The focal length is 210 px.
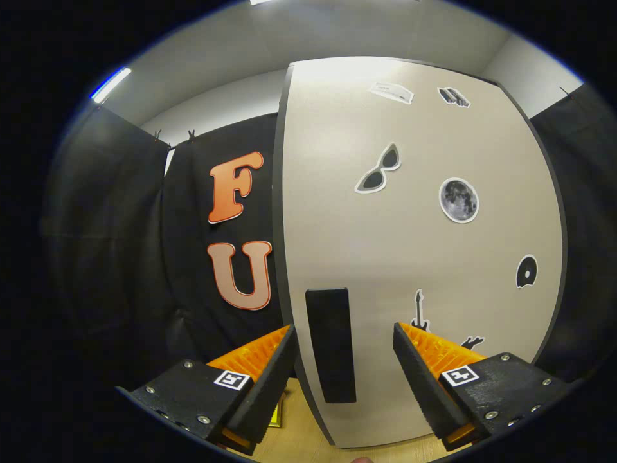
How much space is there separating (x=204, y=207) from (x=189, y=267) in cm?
29.7

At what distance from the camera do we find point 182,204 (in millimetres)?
847

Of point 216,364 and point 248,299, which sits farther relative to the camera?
point 248,299

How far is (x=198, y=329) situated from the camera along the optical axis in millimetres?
739

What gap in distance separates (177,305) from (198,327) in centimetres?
14.0

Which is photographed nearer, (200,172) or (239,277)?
(239,277)

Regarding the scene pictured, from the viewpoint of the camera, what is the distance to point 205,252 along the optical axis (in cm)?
79.0

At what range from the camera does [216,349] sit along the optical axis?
2.370ft

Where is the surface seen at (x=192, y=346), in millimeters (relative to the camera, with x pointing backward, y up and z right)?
(-699, -561, -552)

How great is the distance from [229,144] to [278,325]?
89.0 cm

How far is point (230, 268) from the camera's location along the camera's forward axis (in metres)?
0.753

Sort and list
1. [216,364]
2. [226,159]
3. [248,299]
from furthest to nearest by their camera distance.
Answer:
[226,159]
[248,299]
[216,364]

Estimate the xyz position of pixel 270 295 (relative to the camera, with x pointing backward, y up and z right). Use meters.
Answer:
(-0.698, -0.251, -0.138)

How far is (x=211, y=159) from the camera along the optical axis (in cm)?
86.1

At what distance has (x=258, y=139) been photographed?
81.6 cm

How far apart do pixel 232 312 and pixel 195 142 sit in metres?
0.967

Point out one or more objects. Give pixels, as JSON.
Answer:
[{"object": "shoe cabinet door", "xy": [418, 258]}, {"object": "moon", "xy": [459, 200]}, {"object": "disc", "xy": [526, 271]}, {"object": "guitar", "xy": [418, 300]}]

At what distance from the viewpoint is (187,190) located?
0.856 meters
